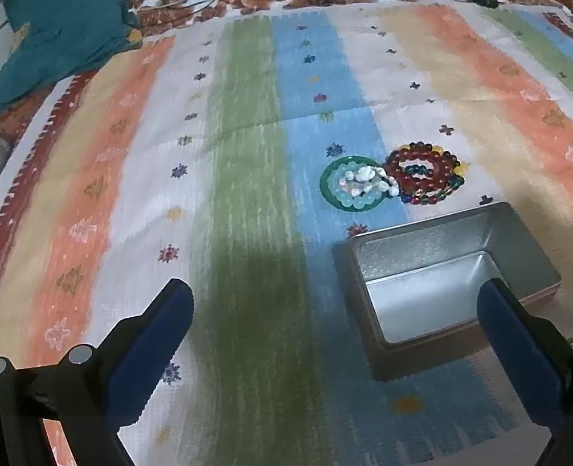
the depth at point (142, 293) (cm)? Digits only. 31.4
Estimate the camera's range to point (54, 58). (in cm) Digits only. 62.0
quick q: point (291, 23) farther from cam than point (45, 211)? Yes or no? Yes.
